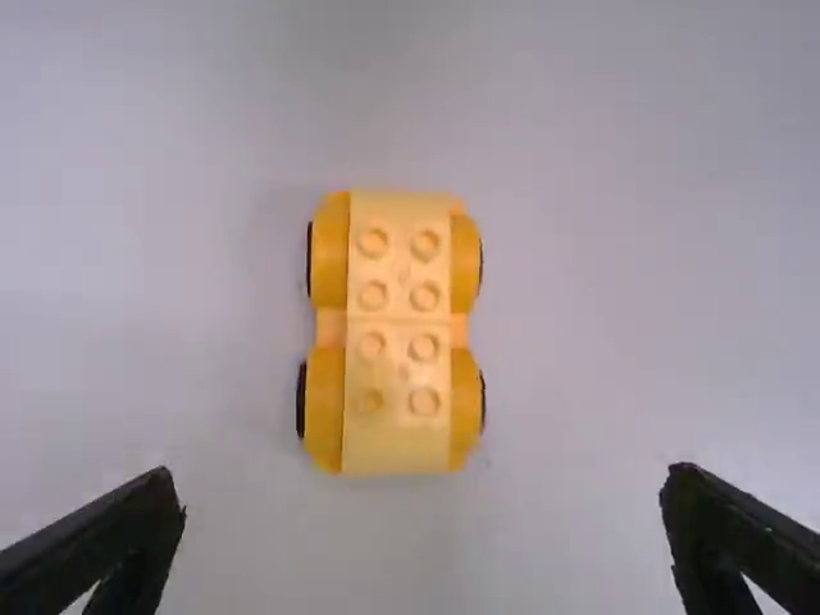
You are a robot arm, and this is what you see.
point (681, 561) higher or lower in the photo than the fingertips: lower
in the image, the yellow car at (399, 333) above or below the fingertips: above
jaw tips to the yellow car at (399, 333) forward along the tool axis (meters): 0.06
